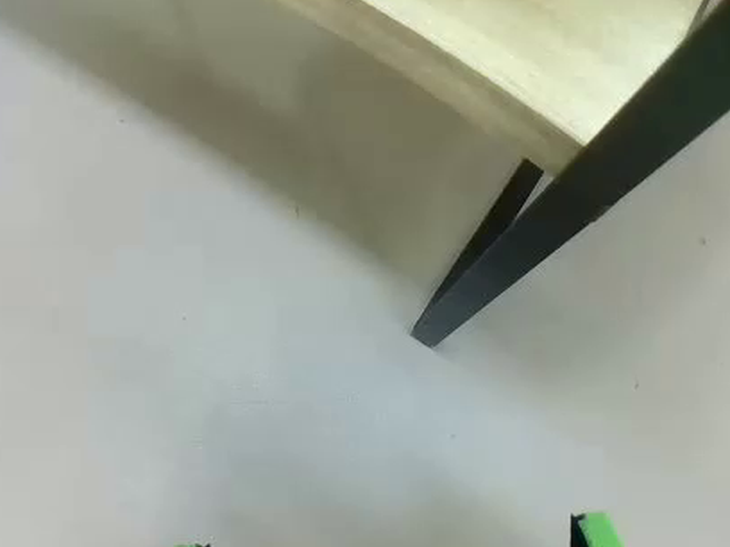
Between the spot at 201,92 and the spot at 535,297, what's the distance (centimeters)?
=> ~17.6 cm.
Give an estimate of the distance between the spot at 160,267 and the spot at 591,492. Report lengths in centimeters.
=> ~20.6 cm.
Depth estimate for the spot at 449,45, please. Report lengths in centimeters.
=> ~11.1 cm.
Please tell me the depth of the spot at 591,492 as seen from the camera. Report lengths in centimeters.
=> ~25.2 cm.
So how far away from us is the spot at 543,331 in this picture (centimeters)?
=> ~26.9 cm.
If I'm looking through this camera, how far away is the spot at 201,92 (centimeters)?
=> ~28.2 cm.
Please report the distance between the lens and the spot at 535,297. Report lengths in centimeters.
=> ~27.3 cm.
Along the viewing direction, how far away is the spot at 367,304 (centimeters)?
=> ~26.3 cm.
